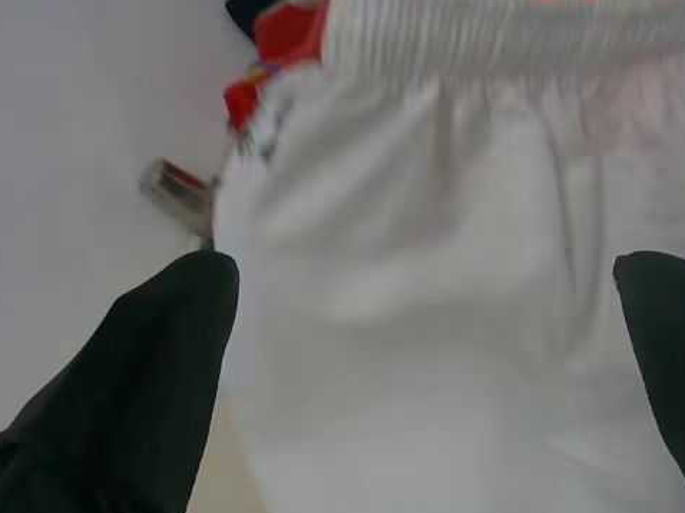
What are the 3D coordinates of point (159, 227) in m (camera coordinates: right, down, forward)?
(-0.200, -0.033, 0.640)

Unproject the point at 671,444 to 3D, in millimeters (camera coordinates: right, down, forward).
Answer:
(49, 28, 83)

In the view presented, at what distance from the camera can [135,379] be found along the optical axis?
6.6cm

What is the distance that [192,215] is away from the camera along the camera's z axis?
625 mm

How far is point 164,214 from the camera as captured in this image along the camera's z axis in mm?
644

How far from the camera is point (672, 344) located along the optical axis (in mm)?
81

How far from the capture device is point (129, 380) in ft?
0.216

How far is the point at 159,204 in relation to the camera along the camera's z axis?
0.625 m

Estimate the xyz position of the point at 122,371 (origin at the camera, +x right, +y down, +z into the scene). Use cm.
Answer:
(-2.5, 1.3, 6.6)

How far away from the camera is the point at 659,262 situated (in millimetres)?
92

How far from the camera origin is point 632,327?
0.096m

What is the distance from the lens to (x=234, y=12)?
732 mm
